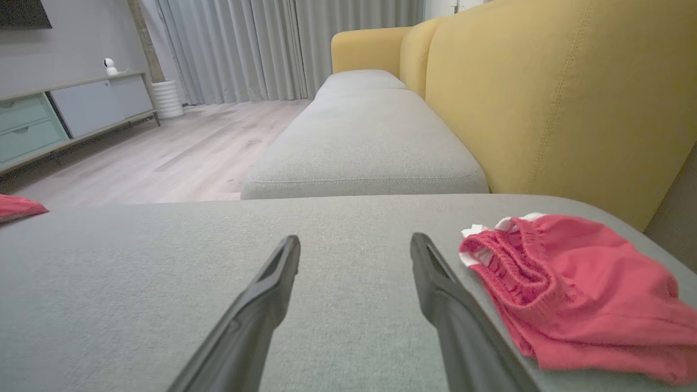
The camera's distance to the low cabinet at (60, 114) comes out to 182 cm.
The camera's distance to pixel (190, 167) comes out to 168 cm.
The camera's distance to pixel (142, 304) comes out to 24 cm.
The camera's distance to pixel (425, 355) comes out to 19 cm.
